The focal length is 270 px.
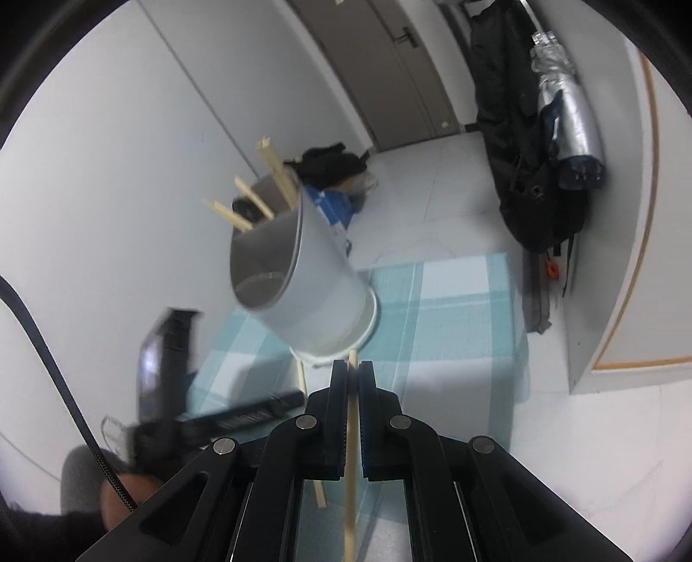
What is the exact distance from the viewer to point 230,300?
109.9 centimetres

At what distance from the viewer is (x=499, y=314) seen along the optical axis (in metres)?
0.22

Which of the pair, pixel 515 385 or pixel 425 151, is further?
pixel 425 151

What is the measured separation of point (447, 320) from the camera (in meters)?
0.24

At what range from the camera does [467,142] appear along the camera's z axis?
62.46 inches

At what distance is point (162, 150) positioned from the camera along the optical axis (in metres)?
0.77

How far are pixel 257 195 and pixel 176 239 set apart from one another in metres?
0.89

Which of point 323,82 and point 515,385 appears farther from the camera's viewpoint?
point 323,82

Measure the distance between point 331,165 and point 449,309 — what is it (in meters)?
1.18

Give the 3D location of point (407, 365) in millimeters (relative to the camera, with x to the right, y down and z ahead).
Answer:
(49, 60, 234)

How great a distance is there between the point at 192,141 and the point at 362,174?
3.237 feet

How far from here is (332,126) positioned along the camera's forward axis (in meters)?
1.79

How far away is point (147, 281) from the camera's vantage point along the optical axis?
0.78 m

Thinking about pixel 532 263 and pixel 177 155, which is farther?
pixel 177 155

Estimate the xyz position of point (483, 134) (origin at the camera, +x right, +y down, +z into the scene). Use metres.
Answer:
(0.200, -0.252, 0.315)

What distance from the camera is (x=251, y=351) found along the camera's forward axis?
0.35 m

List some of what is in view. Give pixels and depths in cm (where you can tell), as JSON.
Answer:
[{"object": "short length", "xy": [302, 376], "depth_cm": 28.0}, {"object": "cup", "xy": [312, 276], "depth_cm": 21.2}, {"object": "chopstick", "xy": [351, 454]}]

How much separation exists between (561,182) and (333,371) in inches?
14.73
